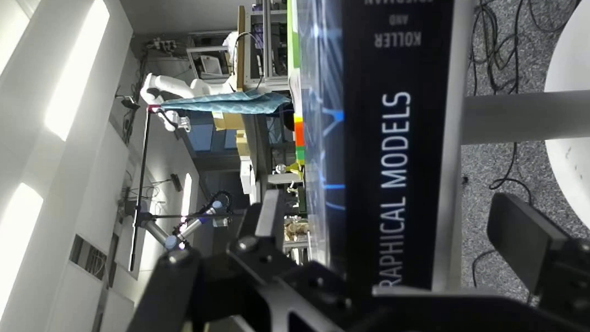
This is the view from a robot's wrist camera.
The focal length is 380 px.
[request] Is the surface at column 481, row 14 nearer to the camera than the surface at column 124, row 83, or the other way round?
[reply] surface at column 481, row 14
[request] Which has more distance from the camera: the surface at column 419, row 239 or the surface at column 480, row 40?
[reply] surface at column 480, row 40
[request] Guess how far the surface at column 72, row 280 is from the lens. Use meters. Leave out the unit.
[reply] 3.19
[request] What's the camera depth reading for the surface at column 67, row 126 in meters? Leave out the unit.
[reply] 2.92
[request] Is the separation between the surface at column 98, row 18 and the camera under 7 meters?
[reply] Yes.
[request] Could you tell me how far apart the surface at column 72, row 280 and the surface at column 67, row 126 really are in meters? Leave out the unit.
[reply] 1.27
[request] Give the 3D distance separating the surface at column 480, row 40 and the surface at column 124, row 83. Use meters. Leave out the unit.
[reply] 4.04
